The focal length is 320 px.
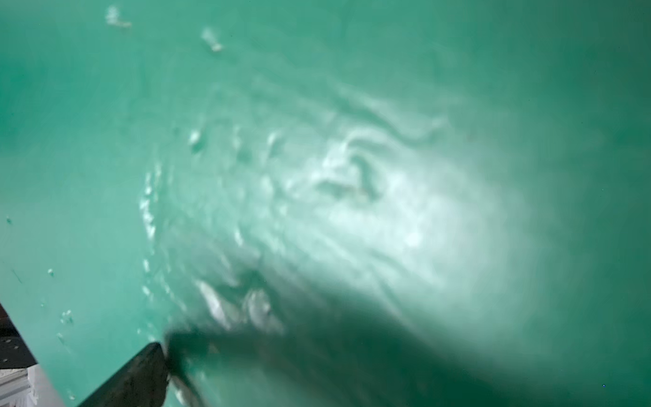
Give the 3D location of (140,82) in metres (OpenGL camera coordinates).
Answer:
(-0.038, 0.023, -0.064)

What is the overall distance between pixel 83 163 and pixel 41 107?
22 mm

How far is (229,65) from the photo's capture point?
50 millimetres

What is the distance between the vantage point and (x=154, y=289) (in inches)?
3.81

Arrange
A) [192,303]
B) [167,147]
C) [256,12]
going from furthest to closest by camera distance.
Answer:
1. [192,303]
2. [167,147]
3. [256,12]

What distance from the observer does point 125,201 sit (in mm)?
85

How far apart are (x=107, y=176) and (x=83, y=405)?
49 millimetres

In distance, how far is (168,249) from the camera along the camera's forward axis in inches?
3.40

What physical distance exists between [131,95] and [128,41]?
0.01 m

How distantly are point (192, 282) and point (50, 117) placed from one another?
6.0 centimetres

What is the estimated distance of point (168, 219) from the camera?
8.0 cm

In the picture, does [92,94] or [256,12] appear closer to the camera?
[256,12]

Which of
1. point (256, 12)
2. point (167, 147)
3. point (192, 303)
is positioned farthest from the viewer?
point (192, 303)

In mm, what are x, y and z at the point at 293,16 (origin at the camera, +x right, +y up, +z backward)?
(-5, 25, -44)

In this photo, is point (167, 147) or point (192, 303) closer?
point (167, 147)

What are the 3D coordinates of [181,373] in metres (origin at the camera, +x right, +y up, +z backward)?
(-0.046, -0.050, -0.105)

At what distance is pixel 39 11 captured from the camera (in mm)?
77

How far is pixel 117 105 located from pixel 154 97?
15 millimetres

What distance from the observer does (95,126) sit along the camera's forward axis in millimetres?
79

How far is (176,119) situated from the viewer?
2.44 inches

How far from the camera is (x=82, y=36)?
7.0cm

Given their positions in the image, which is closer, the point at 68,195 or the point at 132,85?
the point at 132,85
